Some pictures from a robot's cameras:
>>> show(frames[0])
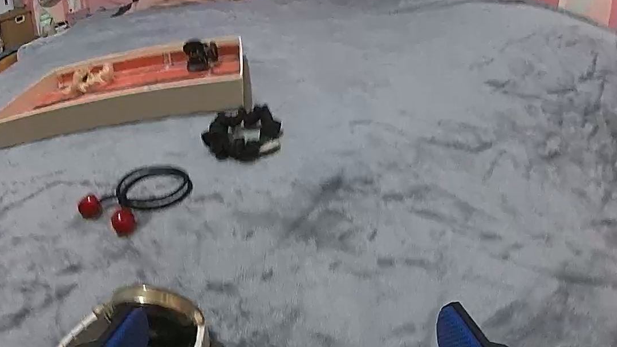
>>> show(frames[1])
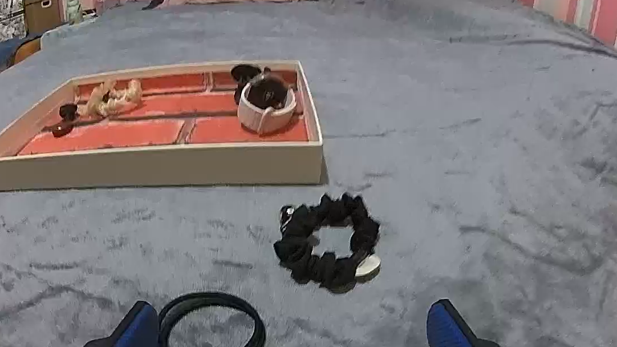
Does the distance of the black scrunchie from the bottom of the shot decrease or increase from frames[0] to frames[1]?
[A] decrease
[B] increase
A
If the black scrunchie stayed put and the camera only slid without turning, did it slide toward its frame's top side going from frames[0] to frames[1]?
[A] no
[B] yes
B
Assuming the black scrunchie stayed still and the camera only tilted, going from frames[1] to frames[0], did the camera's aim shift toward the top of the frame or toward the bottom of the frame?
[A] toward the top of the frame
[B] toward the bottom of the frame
B
